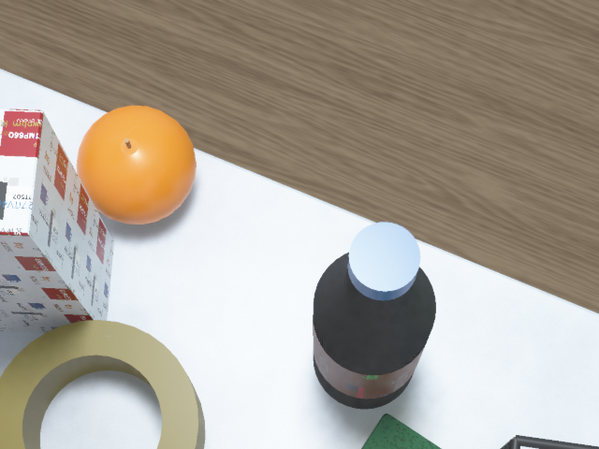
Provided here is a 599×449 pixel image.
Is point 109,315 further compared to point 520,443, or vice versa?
point 109,315

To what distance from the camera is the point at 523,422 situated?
75.5cm

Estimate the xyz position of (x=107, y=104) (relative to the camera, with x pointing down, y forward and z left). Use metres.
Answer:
(-0.166, 1.796, 0.265)

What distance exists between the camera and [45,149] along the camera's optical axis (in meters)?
0.59

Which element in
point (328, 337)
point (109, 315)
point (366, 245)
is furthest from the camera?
point (109, 315)

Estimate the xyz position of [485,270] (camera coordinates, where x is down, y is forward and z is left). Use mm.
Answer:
(28, 781, -111)

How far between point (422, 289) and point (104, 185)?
218 mm

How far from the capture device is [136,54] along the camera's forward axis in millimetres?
1816

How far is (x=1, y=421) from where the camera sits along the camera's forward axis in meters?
0.71

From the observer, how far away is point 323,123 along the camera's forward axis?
1.78m

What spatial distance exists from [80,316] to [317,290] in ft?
0.52

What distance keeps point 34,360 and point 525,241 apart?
1.11 metres

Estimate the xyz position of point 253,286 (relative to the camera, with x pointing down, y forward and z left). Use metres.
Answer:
(0.037, 0.779, 0.028)

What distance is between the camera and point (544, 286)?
5.631 ft

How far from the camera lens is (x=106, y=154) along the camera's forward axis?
0.74 meters

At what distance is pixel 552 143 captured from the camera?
5.816 ft

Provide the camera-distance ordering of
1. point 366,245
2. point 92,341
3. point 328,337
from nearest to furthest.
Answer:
point 366,245 < point 328,337 < point 92,341

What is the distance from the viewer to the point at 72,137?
31.78 inches

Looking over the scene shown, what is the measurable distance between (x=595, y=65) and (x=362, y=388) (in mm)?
1218

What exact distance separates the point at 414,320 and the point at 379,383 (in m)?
0.08

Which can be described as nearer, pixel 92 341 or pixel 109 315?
pixel 92 341

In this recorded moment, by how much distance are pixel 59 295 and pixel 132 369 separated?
3.29 inches
